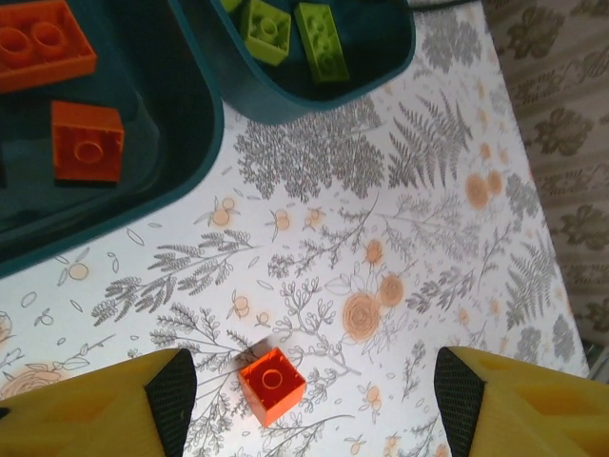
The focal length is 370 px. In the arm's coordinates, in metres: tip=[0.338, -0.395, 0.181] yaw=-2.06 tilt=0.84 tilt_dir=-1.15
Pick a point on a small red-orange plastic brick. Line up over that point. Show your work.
Small red-orange plastic brick: pixel (271, 384)
Going straight down, the gripper lands at: (166, 326)
Gap right in the image: about 0.062 m
Gap up in the image: about -0.038 m
Image right, in the arm's axes = (cos(yaw), sin(yaw)) = (cos(-2.06), sin(-2.06)) = (-0.470, -0.883)
Image up, in the arm's axes = (-sin(yaw), cos(yaw)) = (0.883, -0.470)
Move = gap right * image right + gap up * image up = 0.062 * (-0.470, -0.883) + (-0.038) * (0.883, -0.470) = (-0.063, -0.037) m
New position = tip + move = (0.338, -0.395) + (-0.063, -0.037) = (0.275, -0.432) m
Distance to move = sqrt((-0.063)^2 + (-0.037)^2) = 0.073 m
Lined up before the move (within 0.02 m)? 0.073 >= 0.02, so no
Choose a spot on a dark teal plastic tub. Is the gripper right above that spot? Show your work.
Dark teal plastic tub: pixel (285, 103)
Going straight down, the gripper lands at: (166, 326)
Gap right in the image: about 0.046 m
Gap up in the image: about 0.128 m
Image right, in the arm's axes = (cos(yaw), sin(yaw)) = (cos(-2.06), sin(-2.06)) = (-0.470, -0.883)
Image up, in the arm's axes = (-sin(yaw), cos(yaw)) = (0.883, -0.470)
Move = gap right * image right + gap up * image up = 0.046 * (-0.470, -0.883) + 0.128 * (0.883, -0.470) = (0.091, -0.101) m
New position = tip + move = (0.338, -0.395) + (0.091, -0.101) = (0.429, -0.496) m
Distance to move = sqrt(0.091^2 + (-0.101)^2) = 0.136 m
Lined up (within 0.02 m)? 0.136 >= 0.02, so no
